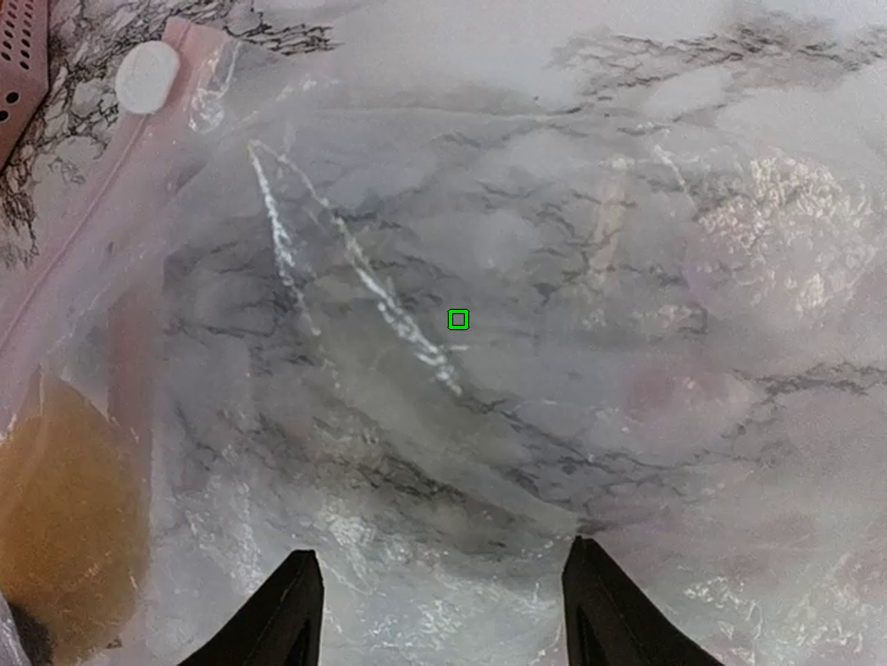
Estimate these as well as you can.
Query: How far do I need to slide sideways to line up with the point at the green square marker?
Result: 0.004m to the right
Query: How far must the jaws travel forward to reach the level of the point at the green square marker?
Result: 0.049m
